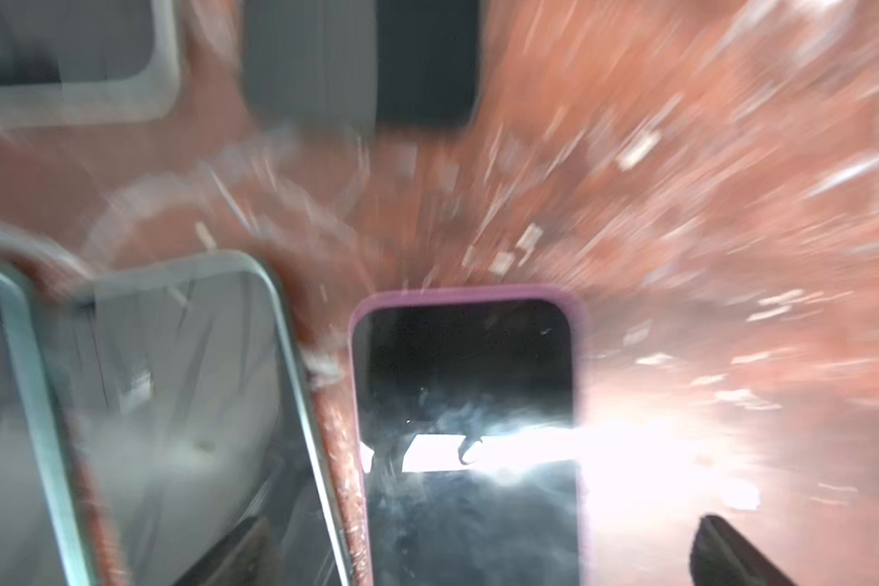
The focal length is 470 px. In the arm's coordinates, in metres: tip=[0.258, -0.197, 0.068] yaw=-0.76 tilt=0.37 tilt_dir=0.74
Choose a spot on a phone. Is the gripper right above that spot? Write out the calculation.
Phone: at (464, 360)
Spot straight below the gripper: (477, 415)
Gap right in the image ≈ -0.004 m
Gap up in the image ≈ 0.018 m
Image right, in the arm's axes = (cos(yaw), sin(yaw)) = (cos(-0.76), sin(-0.76)) = (0.725, -0.689)
Image up, in the arm's axes = (-sin(yaw), cos(yaw)) = (0.689, 0.725)
Move = gap right × image right + gap up × image up = -0.004 × (0.725, -0.689) + 0.018 × (0.689, 0.725) = (0.010, 0.016) m
New position = tip + move = (0.258, -0.197) + (0.010, 0.016) = (0.268, -0.181) m
Length of the move = √(0.010² + 0.016²) = 0.019 m
Lined up (within 0.02 m)? 0.019 < 0.02, so yes
